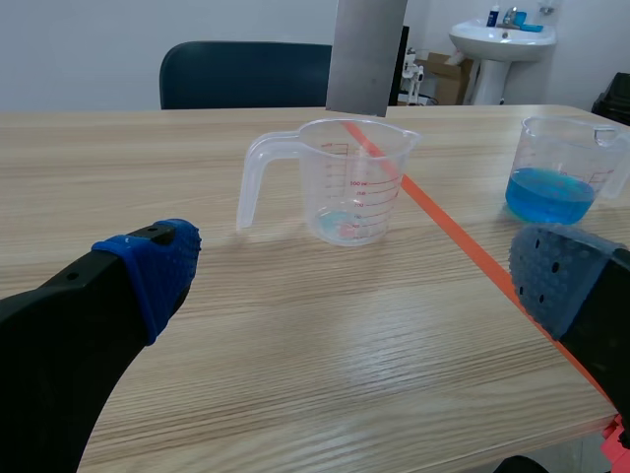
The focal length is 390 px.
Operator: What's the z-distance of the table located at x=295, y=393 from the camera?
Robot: 21.8 cm
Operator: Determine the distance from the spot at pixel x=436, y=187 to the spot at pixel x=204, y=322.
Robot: 30.6 cm
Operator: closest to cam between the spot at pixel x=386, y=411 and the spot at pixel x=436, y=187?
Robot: The spot at pixel x=386, y=411
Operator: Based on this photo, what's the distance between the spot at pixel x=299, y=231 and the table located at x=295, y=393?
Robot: 16.6 cm
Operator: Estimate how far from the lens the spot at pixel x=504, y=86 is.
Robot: 241.9 cm
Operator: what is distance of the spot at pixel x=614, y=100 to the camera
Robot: 204.6 cm
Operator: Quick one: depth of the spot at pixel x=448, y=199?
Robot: 42.3 cm
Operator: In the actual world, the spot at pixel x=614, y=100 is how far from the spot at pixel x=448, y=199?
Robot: 228.6 cm
